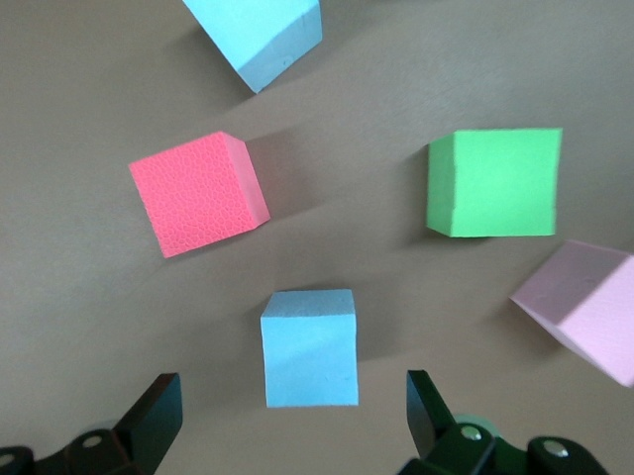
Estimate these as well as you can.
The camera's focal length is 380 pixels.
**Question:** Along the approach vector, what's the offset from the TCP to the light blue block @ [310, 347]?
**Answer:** Roughly 7.3 centimeters ahead of the tips.

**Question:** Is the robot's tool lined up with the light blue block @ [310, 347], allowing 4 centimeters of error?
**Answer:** Yes

